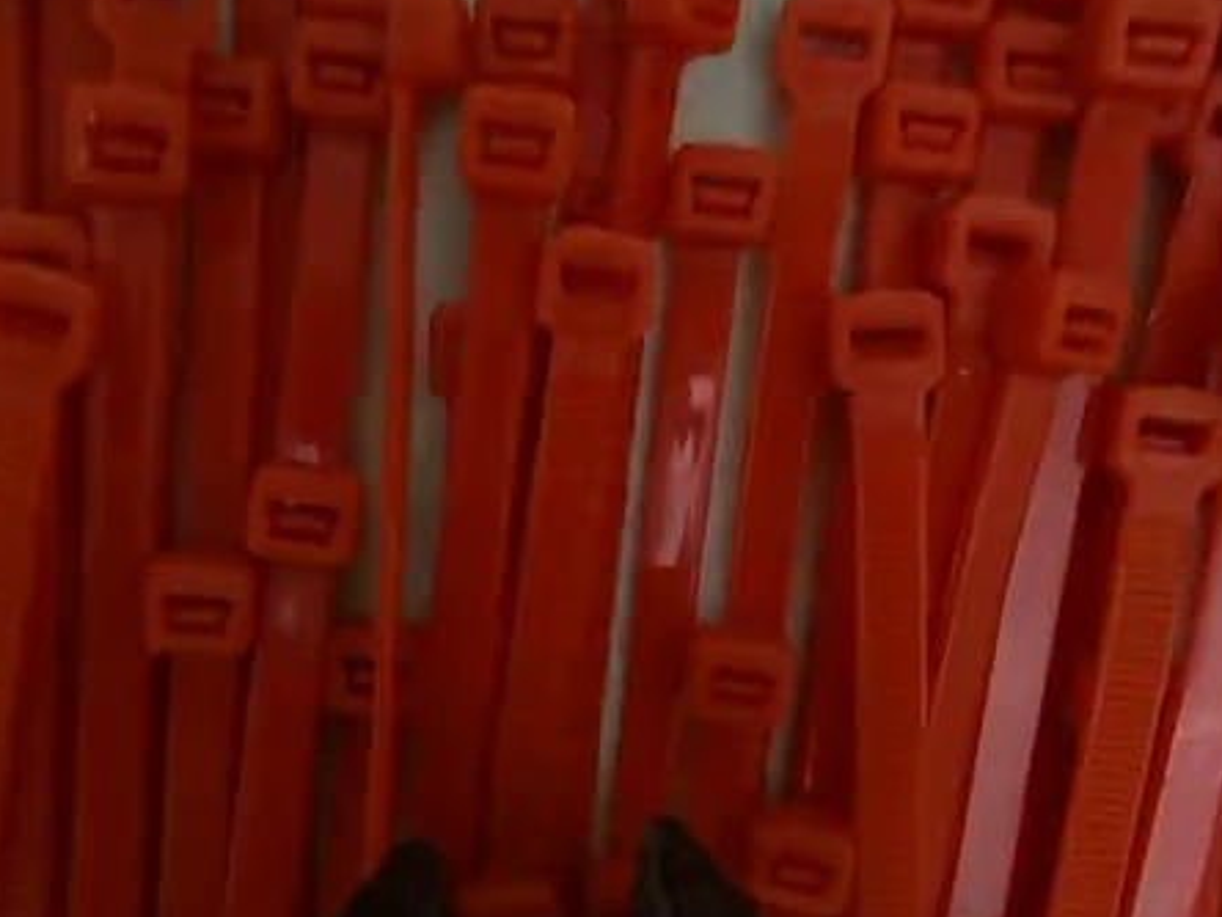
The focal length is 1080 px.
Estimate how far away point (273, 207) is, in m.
0.094
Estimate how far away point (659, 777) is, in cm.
9.8
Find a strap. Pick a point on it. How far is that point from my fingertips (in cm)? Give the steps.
Where the fingertips would meet: at (541, 885), depth ≈ 9.5 cm
Strap: at (516, 147), depth ≈ 9.3 cm
Ahead = object depth - fingertip depth = 9.3 - 9.5 = -0.2 cm
Right of the fingertips ≈ -0.2 cm
Down from the fingertips ≈ -6.4 cm
Distance = √(ahead² + right² + down²) = √((-0.2)² + (-0.2)² + (-6.4)²) = 6.4 cm
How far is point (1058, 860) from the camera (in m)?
0.096
